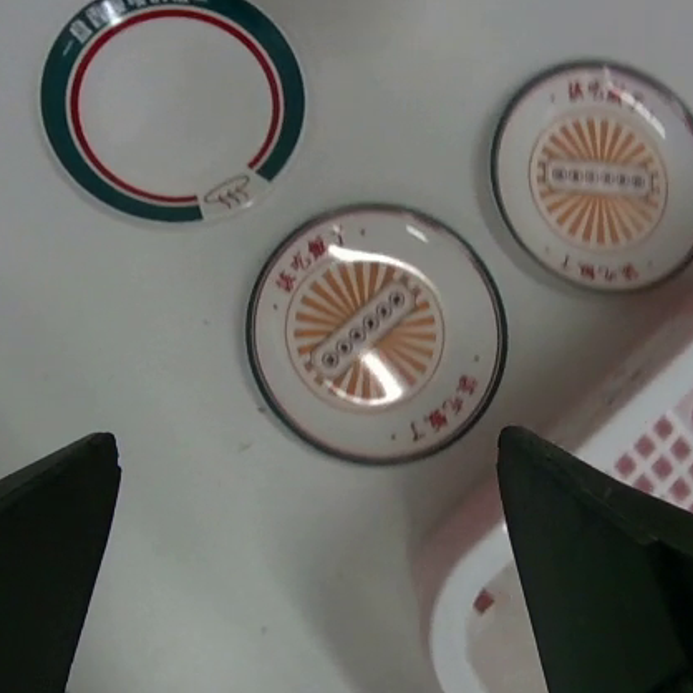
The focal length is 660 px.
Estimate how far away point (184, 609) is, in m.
0.422
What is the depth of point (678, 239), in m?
0.487
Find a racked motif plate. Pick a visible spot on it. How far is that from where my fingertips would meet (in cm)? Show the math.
Where the fingertips would meet: pixel (306, 444), depth ~ 14.9 cm
Racked motif plate: pixel (377, 329), depth ~ 45.5 cm
Ahead = object depth - fingertip depth = 45.5 - 14.9 = 30.6 cm
Right of the fingertips ~ 3.8 cm
Down from the fingertips ~ -4.0 cm
Distance = sqrt(ahead**2 + right**2 + down**2) = sqrt(30.6**2 + 3.8**2 + (-4.0)**2) = 31.1 cm
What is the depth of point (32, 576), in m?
0.106
